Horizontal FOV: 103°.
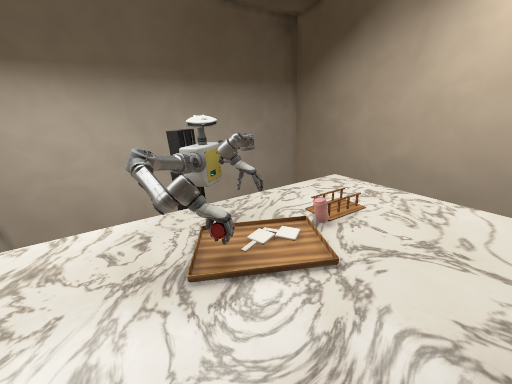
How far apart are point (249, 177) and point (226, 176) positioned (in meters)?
0.35

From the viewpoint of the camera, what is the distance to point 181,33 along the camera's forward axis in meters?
2.11

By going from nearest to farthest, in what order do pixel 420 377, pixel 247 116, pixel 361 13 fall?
1. pixel 420 377
2. pixel 361 13
3. pixel 247 116

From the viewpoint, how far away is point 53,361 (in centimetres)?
46.8

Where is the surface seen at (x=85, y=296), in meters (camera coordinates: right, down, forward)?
(-0.536, 0.329, 0.644)

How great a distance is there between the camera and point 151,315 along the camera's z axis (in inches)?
22.32

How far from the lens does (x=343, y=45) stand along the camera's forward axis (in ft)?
7.16

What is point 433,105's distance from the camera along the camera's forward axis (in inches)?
64.01

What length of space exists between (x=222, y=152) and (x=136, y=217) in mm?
1905

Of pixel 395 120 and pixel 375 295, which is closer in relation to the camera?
pixel 375 295

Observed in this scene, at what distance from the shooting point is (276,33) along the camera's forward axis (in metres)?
2.58

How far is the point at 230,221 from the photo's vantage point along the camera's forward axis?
724 millimetres

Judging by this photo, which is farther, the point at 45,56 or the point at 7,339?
the point at 45,56

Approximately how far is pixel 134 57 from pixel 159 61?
22.1 centimetres

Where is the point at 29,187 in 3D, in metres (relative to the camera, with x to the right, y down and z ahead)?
(-2.086, -0.041, 1.886)

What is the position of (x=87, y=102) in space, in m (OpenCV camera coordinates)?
(-1.576, -0.837, 1.916)

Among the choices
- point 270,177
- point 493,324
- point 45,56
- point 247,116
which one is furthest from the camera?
point 270,177

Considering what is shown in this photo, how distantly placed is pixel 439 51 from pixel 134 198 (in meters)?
3.08

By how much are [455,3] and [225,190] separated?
2.62m

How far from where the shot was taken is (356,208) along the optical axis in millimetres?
1108

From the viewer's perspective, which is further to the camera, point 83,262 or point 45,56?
point 45,56

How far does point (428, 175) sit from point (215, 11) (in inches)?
104.87

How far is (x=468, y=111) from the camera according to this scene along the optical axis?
4.794 ft
